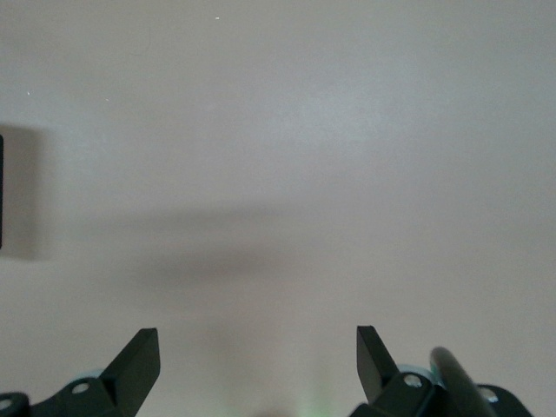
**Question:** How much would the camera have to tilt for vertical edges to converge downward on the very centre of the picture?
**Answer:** around 9°

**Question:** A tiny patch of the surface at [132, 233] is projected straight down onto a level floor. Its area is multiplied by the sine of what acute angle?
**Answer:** around 90°

